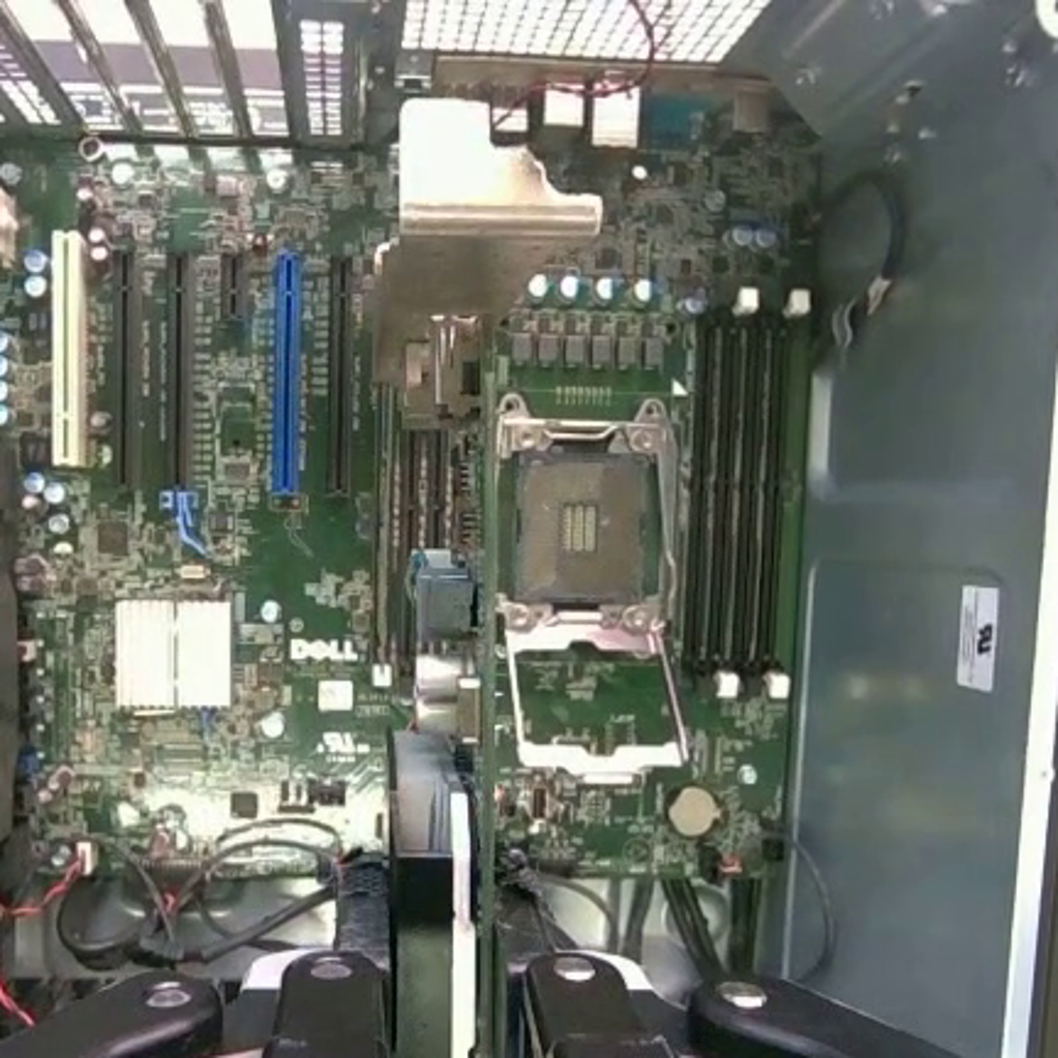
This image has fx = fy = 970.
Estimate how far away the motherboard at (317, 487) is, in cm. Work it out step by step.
Real span ≈ 30.3 cm
Edge pixels: (23, 491), (800, 483)
Apparent span = sqrt((800 - 23)^2 + (491 - 483)^2) = 777 px
Depth = focal length * real span / apparent span = 970 * 30.3 / 777 = 37.8 cm
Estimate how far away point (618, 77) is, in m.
0.339
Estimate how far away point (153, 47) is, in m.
0.293
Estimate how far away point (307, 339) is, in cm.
37.0
